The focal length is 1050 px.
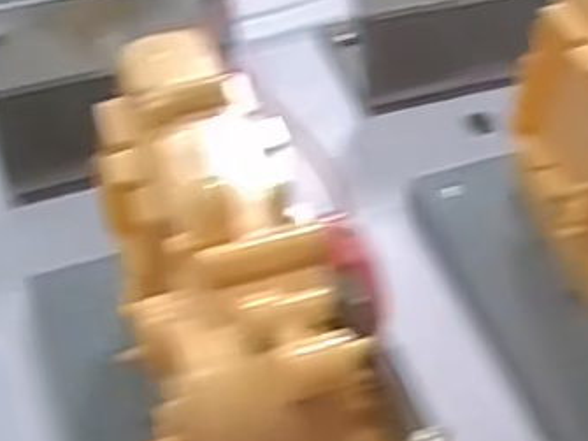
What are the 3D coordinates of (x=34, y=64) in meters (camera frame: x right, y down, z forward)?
(-0.063, -0.038, 0.252)

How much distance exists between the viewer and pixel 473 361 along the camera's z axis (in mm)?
248

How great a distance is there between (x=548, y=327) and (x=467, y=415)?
2.9cm

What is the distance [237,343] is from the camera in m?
0.157

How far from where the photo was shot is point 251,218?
0.174 metres

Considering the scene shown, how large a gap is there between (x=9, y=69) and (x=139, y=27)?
0.033 metres

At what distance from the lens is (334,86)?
1.005ft

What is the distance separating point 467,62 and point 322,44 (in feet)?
0.153

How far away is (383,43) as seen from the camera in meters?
0.291

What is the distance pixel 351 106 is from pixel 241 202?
13.3cm

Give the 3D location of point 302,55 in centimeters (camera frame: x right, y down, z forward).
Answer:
(0.3, -5.0, 31.4)

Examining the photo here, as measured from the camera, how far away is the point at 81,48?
255 mm

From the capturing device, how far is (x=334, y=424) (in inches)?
6.27

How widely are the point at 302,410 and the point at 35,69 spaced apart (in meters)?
0.132

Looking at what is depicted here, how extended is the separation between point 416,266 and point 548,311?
33mm

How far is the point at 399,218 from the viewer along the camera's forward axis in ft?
0.880

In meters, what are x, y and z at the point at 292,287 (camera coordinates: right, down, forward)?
(0.000, 0.010, 0.158)

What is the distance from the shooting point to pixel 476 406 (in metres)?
0.242
